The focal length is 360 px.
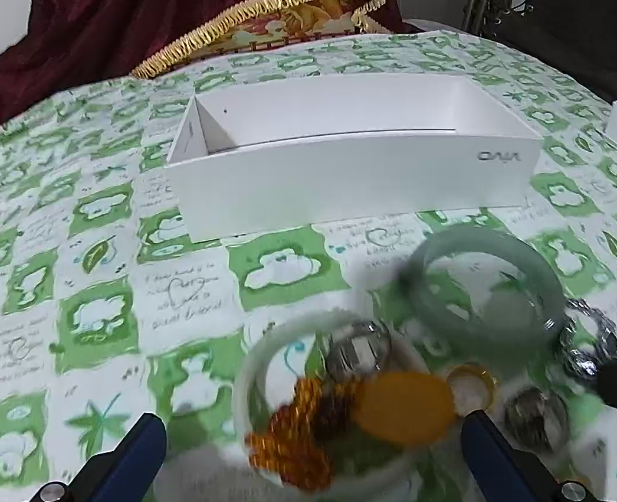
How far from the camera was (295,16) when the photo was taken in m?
0.433

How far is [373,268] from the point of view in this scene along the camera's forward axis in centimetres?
15.4

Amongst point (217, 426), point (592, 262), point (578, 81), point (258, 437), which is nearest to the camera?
point (258, 437)

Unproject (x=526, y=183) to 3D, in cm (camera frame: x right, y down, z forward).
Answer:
(11.8, -4.2, 17.2)

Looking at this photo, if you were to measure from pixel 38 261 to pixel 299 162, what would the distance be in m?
0.163

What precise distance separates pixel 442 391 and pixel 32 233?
0.833 feet

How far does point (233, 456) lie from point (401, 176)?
13.7cm

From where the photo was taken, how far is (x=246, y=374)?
0.402 feet

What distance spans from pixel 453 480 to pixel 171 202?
0.194 meters

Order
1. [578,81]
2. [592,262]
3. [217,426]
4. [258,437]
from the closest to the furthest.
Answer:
[258,437]
[217,426]
[592,262]
[578,81]

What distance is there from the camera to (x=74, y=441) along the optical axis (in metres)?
0.102

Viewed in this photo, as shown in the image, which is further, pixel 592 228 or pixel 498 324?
pixel 592 228

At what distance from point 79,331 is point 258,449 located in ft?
0.359

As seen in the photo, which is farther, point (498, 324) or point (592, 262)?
point (592, 262)

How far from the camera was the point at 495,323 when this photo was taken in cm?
13.1

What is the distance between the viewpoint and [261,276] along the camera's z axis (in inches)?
6.09

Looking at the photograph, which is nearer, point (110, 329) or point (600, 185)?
point (110, 329)

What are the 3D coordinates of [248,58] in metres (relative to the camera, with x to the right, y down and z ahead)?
(-0.071, -0.232, 0.387)

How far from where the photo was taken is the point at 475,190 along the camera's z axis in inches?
6.82

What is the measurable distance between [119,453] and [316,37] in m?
0.537

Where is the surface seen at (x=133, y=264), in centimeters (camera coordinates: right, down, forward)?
(-8.6, 0.4, 16.5)

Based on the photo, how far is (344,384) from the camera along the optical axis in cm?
10.3

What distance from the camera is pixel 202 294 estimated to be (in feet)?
0.489
